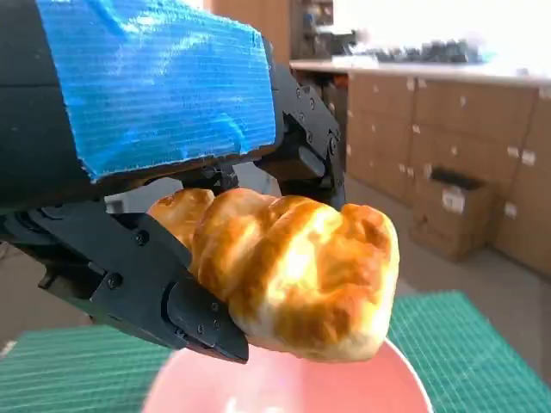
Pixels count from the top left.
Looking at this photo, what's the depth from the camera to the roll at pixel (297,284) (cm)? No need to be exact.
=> 12 centimetres
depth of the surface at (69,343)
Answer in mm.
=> 412 millimetres
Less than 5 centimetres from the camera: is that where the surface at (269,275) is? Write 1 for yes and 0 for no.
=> 0
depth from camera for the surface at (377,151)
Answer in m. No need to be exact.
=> 2.20 metres
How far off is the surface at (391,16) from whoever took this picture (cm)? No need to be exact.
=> 227 centimetres
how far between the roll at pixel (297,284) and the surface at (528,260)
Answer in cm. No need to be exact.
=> 177 centimetres
